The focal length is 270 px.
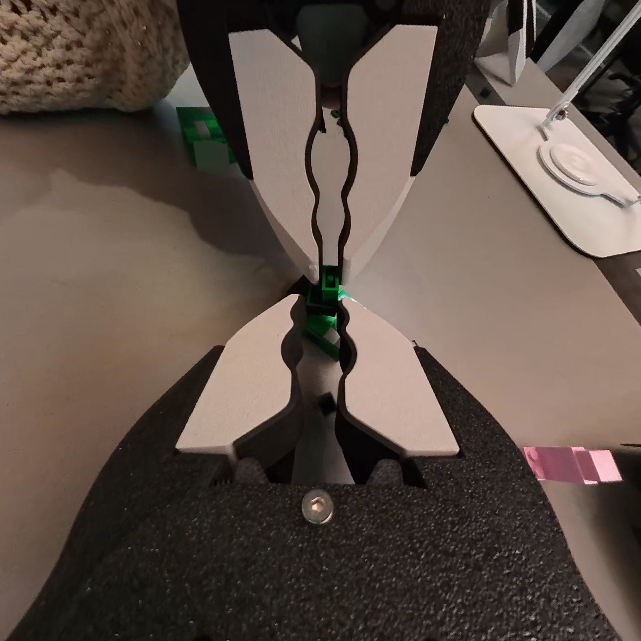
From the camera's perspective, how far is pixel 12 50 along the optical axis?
0.485 ft

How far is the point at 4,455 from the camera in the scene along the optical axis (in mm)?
113

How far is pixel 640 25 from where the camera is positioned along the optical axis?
1075 millimetres

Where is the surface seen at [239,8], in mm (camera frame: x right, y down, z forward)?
(-24, -93, 80)

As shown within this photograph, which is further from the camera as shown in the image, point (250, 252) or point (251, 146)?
point (250, 252)

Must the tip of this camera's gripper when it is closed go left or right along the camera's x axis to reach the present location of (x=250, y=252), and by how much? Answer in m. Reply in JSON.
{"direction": "left", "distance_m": 0.047}

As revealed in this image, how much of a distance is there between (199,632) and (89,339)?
14.7cm

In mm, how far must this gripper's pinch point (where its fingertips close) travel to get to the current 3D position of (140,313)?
100

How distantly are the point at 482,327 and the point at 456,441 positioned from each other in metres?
0.156

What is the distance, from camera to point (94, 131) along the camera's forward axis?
192mm

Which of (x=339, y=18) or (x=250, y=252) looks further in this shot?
(x=250, y=252)

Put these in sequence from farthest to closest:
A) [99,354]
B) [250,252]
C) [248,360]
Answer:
[250,252], [99,354], [248,360]

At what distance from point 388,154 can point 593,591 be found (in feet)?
0.768

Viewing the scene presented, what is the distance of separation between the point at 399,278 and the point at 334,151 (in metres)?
0.137

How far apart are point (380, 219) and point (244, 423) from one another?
9.2 centimetres

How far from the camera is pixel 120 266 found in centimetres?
15.6

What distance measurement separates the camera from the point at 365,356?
0.090 meters

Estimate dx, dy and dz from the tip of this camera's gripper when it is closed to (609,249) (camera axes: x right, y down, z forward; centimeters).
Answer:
(27.9, -5.9, 11.6)

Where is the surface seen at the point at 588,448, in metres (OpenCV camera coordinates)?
(0.171, 0.081, 0.171)

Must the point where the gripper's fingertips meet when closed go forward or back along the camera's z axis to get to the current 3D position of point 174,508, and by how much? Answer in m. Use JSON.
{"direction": "back", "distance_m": 0.095}

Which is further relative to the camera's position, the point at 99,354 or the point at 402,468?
the point at 99,354

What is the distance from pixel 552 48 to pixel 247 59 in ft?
8.611

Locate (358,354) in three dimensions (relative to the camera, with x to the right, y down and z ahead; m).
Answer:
(0.013, 0.011, 0.091)

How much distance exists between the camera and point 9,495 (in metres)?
0.108

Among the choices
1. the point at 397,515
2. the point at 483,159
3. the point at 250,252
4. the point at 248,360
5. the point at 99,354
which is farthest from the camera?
the point at 483,159

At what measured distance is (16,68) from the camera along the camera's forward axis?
0.153 m

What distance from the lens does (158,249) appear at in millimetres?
166
